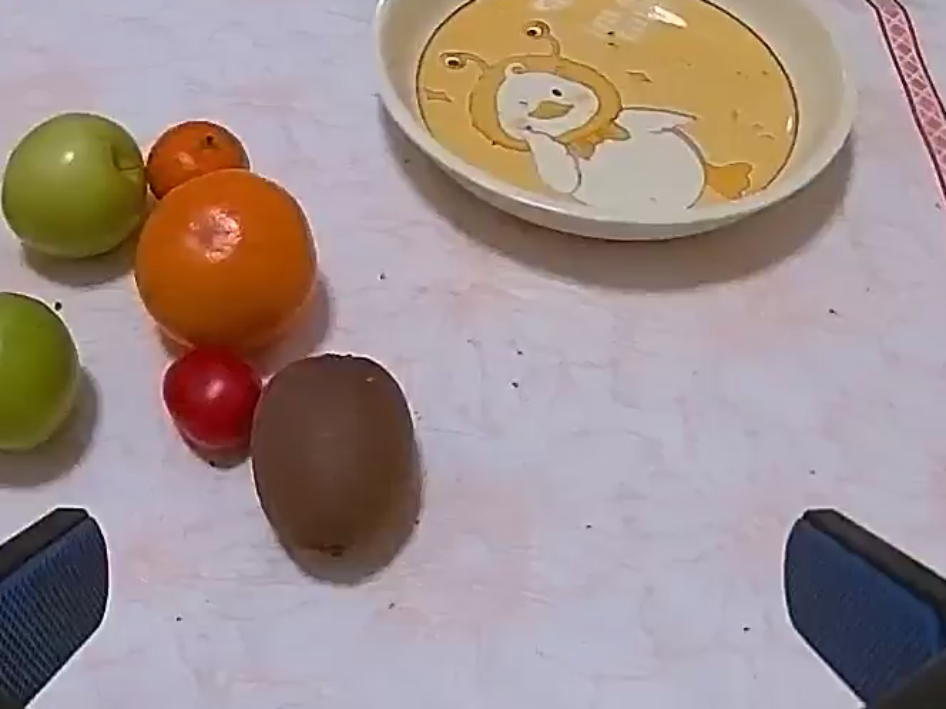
From the image, the width of the kiwi is estimated at 2.0 in.
Of the pair the kiwi and the bowl, the one farther out is the bowl.
